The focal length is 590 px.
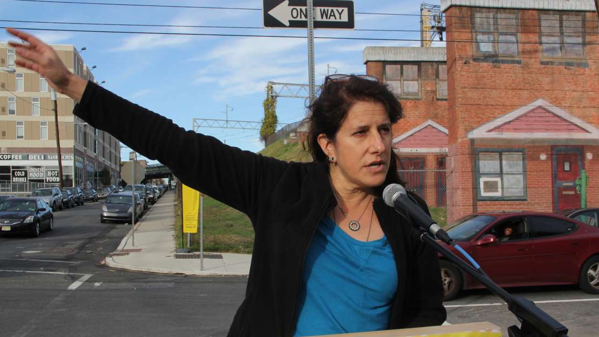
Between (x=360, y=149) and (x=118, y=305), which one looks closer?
(x=360, y=149)

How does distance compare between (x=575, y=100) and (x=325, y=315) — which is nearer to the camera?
(x=325, y=315)

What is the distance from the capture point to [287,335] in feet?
7.02

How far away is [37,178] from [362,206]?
69.1 m

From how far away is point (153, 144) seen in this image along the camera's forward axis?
216 cm

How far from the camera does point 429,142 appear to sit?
1010 inches

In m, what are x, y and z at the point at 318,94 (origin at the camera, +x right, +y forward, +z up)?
(0.09, 2.68, 0.33)

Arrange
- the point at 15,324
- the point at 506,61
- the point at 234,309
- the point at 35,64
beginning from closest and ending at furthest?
the point at 35,64 → the point at 15,324 → the point at 234,309 → the point at 506,61

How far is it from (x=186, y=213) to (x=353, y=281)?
13.9 meters

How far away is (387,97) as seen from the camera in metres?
2.52

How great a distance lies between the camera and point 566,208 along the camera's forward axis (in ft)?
71.6

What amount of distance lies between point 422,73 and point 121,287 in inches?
685

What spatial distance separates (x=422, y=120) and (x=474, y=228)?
49.0 ft

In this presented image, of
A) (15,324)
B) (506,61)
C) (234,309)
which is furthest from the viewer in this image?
(506,61)

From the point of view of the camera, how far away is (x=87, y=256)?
1716 centimetres

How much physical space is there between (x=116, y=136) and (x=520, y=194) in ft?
69.8

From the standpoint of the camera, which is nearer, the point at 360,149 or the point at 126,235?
the point at 360,149

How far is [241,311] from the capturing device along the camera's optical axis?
7.36 feet

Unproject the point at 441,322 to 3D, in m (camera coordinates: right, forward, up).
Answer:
(0.56, 2.35, -0.61)

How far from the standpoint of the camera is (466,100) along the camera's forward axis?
68.1ft

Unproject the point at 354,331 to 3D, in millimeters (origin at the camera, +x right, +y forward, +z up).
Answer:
(205, 2205, -608)

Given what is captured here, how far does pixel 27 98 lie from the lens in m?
63.8

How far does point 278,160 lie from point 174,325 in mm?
6632
